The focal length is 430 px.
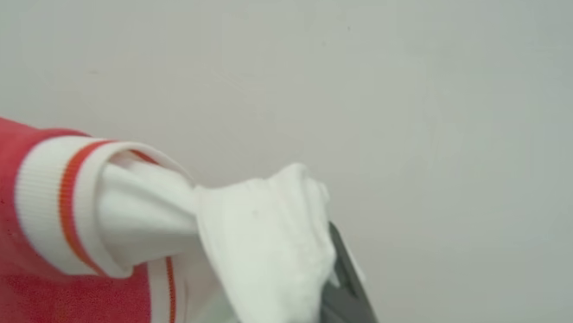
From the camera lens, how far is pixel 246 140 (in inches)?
13.94

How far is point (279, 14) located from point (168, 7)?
9.1 centimetres

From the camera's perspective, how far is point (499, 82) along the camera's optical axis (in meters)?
0.317

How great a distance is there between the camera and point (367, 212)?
345 millimetres

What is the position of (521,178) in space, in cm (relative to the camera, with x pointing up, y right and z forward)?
(-1.3, 18.3, 32.0)

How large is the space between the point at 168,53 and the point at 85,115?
9.3 centimetres

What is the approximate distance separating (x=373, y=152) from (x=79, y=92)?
255mm

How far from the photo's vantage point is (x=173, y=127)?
0.363 meters

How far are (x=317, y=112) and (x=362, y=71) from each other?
0.152 ft

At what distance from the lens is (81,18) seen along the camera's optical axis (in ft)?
1.198

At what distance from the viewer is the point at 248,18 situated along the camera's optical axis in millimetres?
344

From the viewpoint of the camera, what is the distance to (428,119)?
1.078 ft

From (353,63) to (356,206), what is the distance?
0.113 metres

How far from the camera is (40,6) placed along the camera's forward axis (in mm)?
369

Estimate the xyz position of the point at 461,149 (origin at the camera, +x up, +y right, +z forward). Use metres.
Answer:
(0.010, 0.136, 0.326)

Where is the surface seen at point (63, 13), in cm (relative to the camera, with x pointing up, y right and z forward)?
(12.2, -18.5, 36.7)

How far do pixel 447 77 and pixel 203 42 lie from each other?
0.193 meters

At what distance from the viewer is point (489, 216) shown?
1.076 feet
